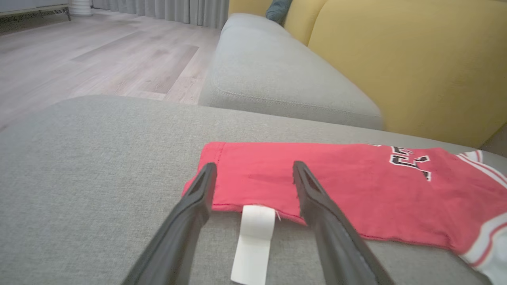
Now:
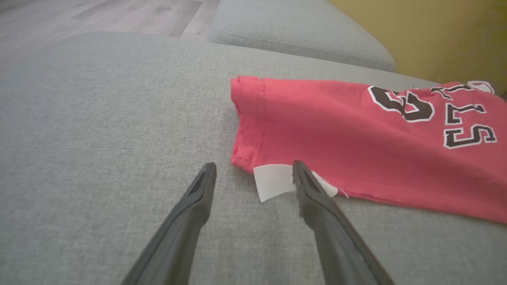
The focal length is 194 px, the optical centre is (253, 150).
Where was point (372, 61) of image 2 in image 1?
[360, 114]
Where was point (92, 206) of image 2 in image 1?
out of view
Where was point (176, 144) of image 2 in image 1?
hidden
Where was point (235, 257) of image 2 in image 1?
out of view
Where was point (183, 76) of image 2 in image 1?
[173, 161]
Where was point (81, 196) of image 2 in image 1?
out of view
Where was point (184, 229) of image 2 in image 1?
on the gripper
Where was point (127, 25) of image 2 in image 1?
[125, 68]
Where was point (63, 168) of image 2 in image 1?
out of view
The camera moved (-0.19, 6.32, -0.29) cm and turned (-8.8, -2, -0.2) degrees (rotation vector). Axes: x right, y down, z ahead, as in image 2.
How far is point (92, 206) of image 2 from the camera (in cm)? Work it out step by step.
Match in image 1: out of view, so can't triangulate
Depth ≈ 11.5 cm
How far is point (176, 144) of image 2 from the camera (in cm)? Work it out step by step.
Match in image 1: hidden, so can't triangulate
Depth ≈ 15.2 cm
